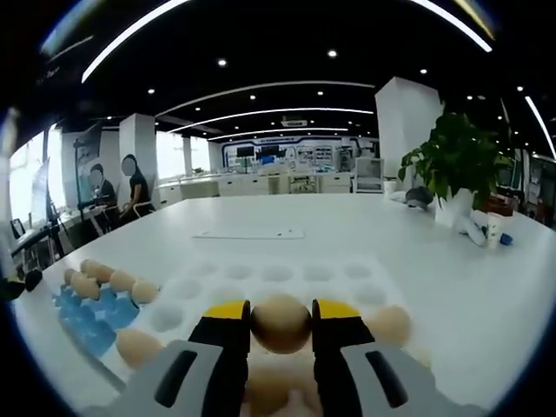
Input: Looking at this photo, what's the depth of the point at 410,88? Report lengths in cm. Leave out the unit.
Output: 209.4
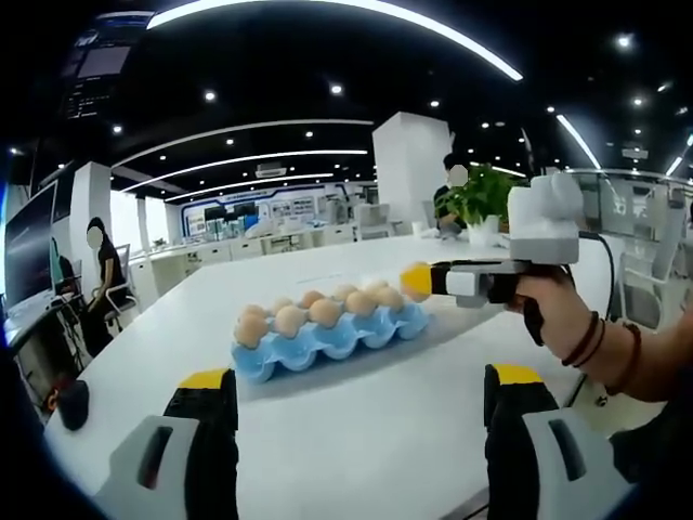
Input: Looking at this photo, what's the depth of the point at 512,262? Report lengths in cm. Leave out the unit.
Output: 15.9
